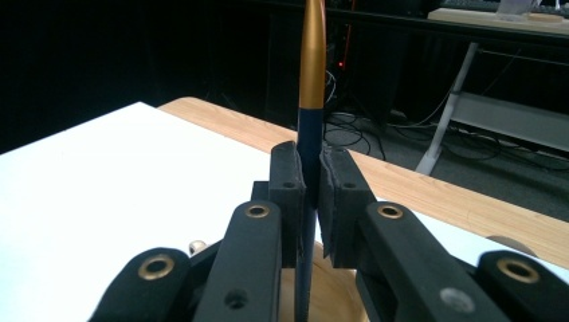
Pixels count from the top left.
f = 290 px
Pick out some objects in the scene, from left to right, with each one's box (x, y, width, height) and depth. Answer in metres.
black desk: [224, 0, 345, 51]; 0.788 m
black desk: [416, 9, 153, 165]; 1.294 m

